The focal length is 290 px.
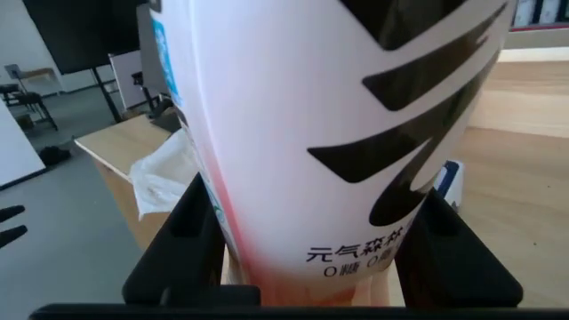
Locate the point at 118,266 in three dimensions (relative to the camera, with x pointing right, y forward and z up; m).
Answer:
(-0.962, 1.690, -0.615)

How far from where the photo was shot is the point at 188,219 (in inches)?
3.51

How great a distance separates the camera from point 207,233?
0.272ft

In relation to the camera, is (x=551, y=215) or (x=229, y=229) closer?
(x=229, y=229)

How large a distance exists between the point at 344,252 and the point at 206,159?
1.64 inches

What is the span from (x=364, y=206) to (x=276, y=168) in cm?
2.3

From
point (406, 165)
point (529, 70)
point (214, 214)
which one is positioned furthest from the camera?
point (529, 70)

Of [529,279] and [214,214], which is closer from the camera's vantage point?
[214,214]

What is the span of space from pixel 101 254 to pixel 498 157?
2.085 m

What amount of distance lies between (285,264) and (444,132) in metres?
0.050

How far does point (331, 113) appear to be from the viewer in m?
0.052

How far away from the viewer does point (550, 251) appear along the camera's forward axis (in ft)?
1.126

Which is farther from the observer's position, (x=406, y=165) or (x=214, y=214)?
(x=214, y=214)

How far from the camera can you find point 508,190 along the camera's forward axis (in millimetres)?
446

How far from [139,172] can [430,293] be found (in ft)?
1.848

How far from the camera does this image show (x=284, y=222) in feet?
0.226

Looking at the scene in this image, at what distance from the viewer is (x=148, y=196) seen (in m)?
0.505

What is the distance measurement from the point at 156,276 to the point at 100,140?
111.0 centimetres

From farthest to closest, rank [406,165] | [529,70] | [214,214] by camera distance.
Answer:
[529,70]
[214,214]
[406,165]

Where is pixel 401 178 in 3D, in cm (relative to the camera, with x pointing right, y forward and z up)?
(2.6, 6.4, -0.4)

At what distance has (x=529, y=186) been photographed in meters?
0.451

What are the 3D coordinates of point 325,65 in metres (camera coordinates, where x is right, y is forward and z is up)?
(0.007, 0.048, 0.016)

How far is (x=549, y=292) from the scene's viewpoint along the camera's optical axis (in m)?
0.299
